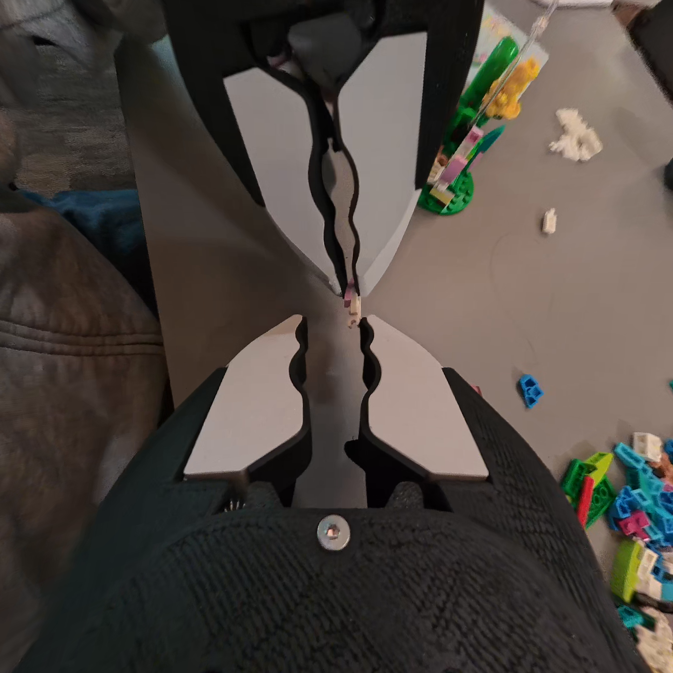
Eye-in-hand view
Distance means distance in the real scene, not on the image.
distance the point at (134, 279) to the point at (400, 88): 0.270 m
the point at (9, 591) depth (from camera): 0.103 m
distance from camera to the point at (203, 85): 0.093 m
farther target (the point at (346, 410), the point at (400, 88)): the point at (346, 410)
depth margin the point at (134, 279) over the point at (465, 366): 0.076 m
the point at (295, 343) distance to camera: 0.105 m
